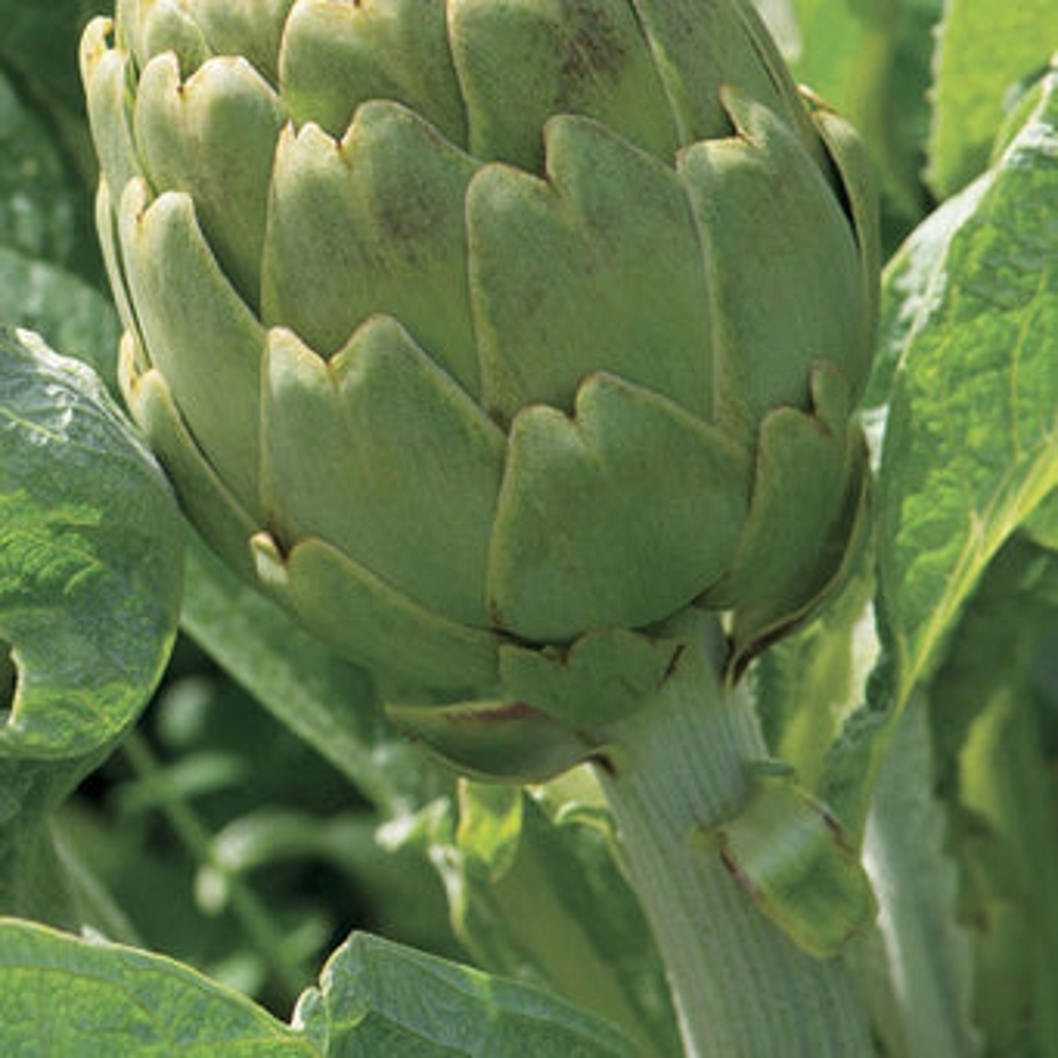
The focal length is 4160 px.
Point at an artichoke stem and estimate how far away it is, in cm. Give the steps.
Location: (699, 892)
Edge pixels: (656, 696), (777, 1056)
Size in pixels = sqrt((777 - 656)^2 + (1056 - 696)^2) = 380 px
Real size ≈ 4.7 cm
Depth = focal length * real size / size in pixels = 4160 * 4.7 / 380 = 51.5 cm
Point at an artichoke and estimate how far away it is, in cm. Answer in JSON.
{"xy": [476, 259], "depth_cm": 47.1}
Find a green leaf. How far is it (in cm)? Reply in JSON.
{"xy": [48, 560], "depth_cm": 49.9}
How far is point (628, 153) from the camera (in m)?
0.475
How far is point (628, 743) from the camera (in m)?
0.511
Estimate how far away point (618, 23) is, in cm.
48.1
